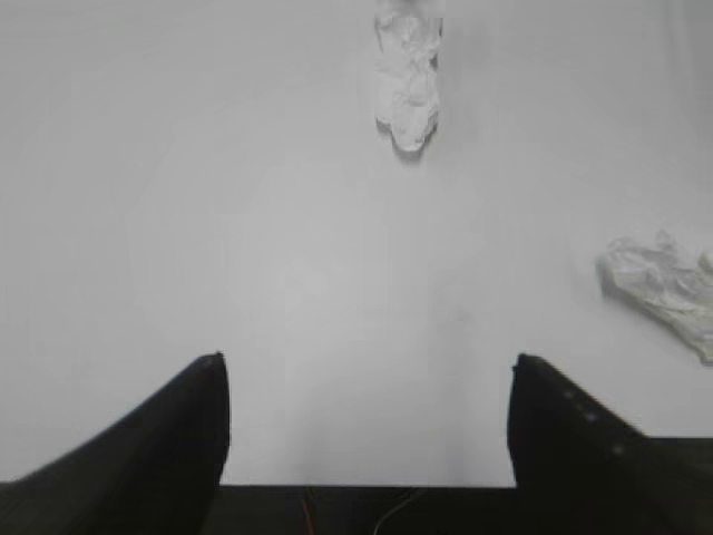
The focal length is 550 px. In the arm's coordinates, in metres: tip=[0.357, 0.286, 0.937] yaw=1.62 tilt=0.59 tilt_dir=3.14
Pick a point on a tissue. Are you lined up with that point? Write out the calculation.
Tissue: at (409, 25)
Where the gripper would land: (348, 381)
Gap right in the picture ≈ 0.032 m
Gap up in the picture ≈ 0.207 m
Picture right, in the arm's axes = (cos(yaw), sin(yaw)) = (cos(1.62), sin(1.62)) = (-0.049, 0.999)
Picture up, in the arm's axes = (-sin(yaw), cos(yaw)) = (-0.999, -0.049)
Move = gap right · picture right + gap up · picture up = 0.032 · (-0.049, 0.999) + 0.207 · (-0.999, -0.049) = (-0.208, 0.022) m
Goal = tip + move = (0.357, 0.286) + (-0.208, 0.022) = (0.149, 0.308) m
Length of the move = √((-0.208)² + 0.022²) = 0.209 m
Lined up (within 0.02 m)? 0.209 ≥ 0.02, so no
